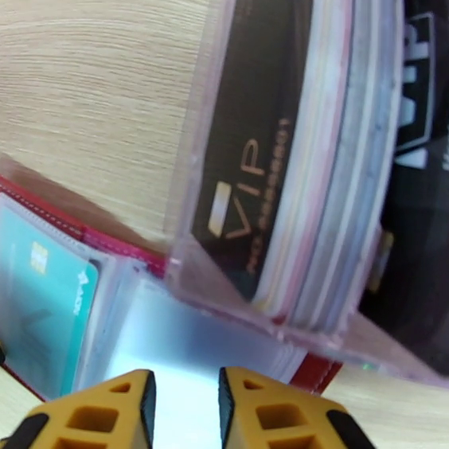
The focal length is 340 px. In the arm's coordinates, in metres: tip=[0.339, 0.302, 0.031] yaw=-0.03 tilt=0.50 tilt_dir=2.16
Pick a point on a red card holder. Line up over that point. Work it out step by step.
Red card holder: at (314, 374)
Going straight down, the gripper lands at: (199, 365)
Offset right in the picture ≈ 0.037 m
Offset up in the picture ≈ -0.002 m
Picture right, in the arm's axes = (cos(yaw), sin(yaw)) = (cos(-0.03), sin(-0.03)) = (1.000, -0.030)
Picture up, in the arm's axes = (-sin(yaw), cos(yaw)) = (0.030, 1.000)
Move = offset right * picture right + offset up * picture up = 0.037 * (1.000, -0.030) + (-0.002) * (0.030, 1.000) = (0.037, -0.003) m
New position = tip + move = (0.339, 0.302) + (0.037, -0.003) = (0.376, 0.299) m
Distance to move = sqrt(0.037^2 + (-0.003)^2) = 0.037 m
Lined up already (within 0.02 m)? 0.037 >= 0.02, so no
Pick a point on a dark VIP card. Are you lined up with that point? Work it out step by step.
Dark VIP card: at (250, 140)
Going straight down, the gripper lands at: (199, 365)
Offset right in the picture ≈ 0.019 m
Offset up in the picture ≈ 0.064 m
Picture right, in the arm's axes = (cos(yaw), sin(yaw)) = (cos(-0.03), sin(-0.03)) = (1.000, -0.030)
Picture up, in the arm's axes = (-sin(yaw), cos(yaw)) = (0.030, 1.000)
Move = offset right * picture right + offset up * picture up = 0.019 * (1.000, -0.030) + 0.064 * (0.030, 1.000) = (0.021, 0.063) m
New position = tip + move = (0.339, 0.302) + (0.021, 0.063) = (0.360, 0.365) m
Distance to move = sqrt(0.021^2 + 0.063^2) = 0.066 m
Lined up (within 0.02 m)? 0.066 >= 0.02, so no
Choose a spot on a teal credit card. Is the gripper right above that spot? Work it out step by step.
Teal credit card: at (42, 283)
Going straight down, the gripper lands at: (199, 365)
Offset right in the picture ≈ -0.062 m
Offset up in the picture ≈ 0.021 m
Picture right, in the arm's axes = (cos(yaw), sin(yaw)) = (cos(-0.03), sin(-0.03)) = (1.000, -0.030)
Picture up, in the arm's axes = (-sin(yaw), cos(yaw)) = (0.030, 1.000)
Move = offset right * picture right + offset up * picture up = -0.062 * (1.000, -0.030) + 0.021 * (0.030, 1.000) = (-0.061, 0.023) m
New position = tip + move = (0.339, 0.302) + (-0.061, 0.023) = (0.278, 0.325) m
Distance to move = sqrt((-0.061)^2 + 0.023^2) = 0.065 m
Lined up (within 0.02 m)? 0.065 >= 0.02, so no
